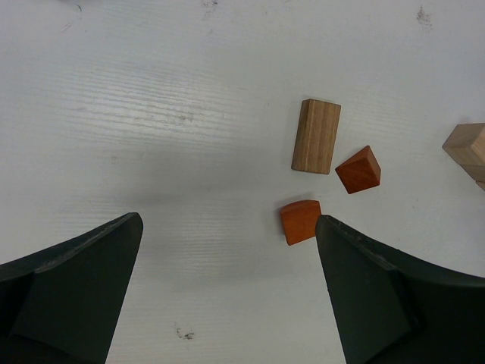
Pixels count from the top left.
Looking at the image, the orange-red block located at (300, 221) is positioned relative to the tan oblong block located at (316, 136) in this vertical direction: down.
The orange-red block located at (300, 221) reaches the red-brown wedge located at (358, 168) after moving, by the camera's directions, 5.4 cm to the right, 4.5 cm up and 1.2 cm forward.
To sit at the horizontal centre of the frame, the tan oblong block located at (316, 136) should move left.
